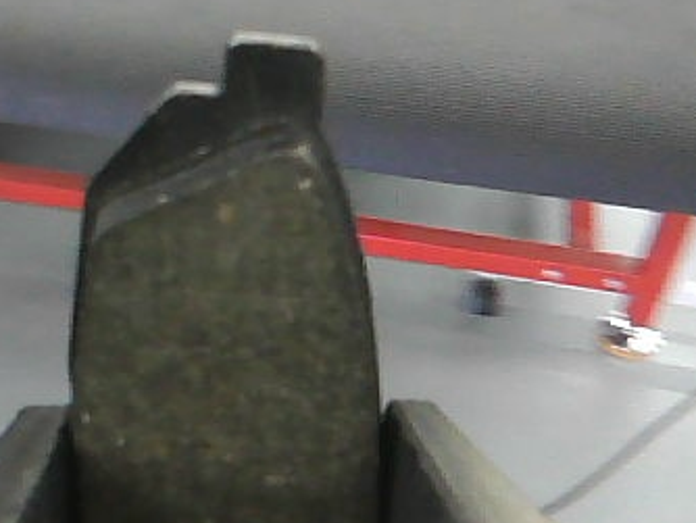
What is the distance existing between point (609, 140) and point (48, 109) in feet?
1.140

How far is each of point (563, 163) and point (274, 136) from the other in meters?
0.543

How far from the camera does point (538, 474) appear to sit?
1.532 metres

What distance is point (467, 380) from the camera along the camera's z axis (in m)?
1.650

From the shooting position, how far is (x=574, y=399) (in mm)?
1643

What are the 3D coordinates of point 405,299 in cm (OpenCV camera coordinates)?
(9.5, 6.3, 177.3)

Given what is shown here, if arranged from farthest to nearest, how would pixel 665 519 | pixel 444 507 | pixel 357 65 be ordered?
pixel 665 519, pixel 357 65, pixel 444 507

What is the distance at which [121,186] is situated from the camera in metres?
0.113

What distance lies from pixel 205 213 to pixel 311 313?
16 millimetres

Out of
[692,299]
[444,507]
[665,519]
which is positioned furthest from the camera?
[692,299]

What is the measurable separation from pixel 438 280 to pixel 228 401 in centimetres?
170.9

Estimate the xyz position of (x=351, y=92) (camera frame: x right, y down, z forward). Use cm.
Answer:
(0.2, -10.4, 63.6)

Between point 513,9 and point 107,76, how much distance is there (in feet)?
0.873

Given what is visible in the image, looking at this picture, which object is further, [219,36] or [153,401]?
[219,36]

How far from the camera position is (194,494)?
0.112 metres

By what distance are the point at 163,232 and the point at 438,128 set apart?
0.534 metres

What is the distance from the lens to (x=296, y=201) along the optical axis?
11.1 centimetres

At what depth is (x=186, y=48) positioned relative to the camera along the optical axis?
0.645 meters

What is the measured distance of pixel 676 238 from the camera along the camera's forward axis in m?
1.432

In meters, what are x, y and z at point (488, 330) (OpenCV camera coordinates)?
(0.227, 0.112, 1.734)

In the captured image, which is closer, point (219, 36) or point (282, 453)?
point (282, 453)

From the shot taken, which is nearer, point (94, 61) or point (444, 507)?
point (444, 507)

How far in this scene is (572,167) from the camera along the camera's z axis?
24.98 inches
